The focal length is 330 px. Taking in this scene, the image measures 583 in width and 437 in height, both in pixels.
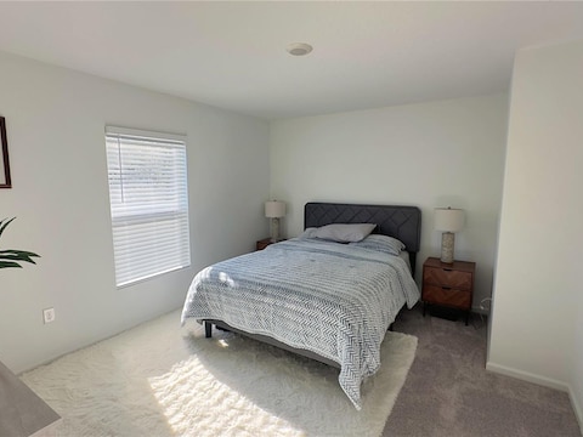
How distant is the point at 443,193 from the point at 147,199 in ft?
10.4

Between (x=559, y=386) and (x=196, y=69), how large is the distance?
351 cm

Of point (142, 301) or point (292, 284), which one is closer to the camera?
point (292, 284)

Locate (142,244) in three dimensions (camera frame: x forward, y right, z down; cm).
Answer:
(324, -150, 26)

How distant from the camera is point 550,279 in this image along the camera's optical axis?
224 centimetres

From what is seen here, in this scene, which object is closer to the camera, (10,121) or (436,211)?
(10,121)

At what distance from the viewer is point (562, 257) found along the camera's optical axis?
2.20 metres

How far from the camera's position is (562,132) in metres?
2.12

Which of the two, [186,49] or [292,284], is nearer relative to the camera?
[186,49]

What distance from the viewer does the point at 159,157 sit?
130 inches

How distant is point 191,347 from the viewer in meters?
2.81

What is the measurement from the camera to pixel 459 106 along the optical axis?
345 centimetres

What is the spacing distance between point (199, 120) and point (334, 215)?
2.01m

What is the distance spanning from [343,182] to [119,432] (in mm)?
3360

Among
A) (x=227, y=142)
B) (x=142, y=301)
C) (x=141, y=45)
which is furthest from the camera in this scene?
(x=227, y=142)

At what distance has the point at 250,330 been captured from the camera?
2.58 metres

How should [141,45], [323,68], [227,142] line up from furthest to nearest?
[227,142]
[323,68]
[141,45]

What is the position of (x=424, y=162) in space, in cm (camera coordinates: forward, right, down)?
(370, 150, -64)

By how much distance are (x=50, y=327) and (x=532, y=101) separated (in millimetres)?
3905

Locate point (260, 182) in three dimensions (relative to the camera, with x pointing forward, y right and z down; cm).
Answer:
(469, -45, -52)

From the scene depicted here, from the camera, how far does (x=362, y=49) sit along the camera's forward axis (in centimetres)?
216

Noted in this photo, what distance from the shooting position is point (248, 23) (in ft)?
5.94

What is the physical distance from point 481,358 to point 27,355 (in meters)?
3.55
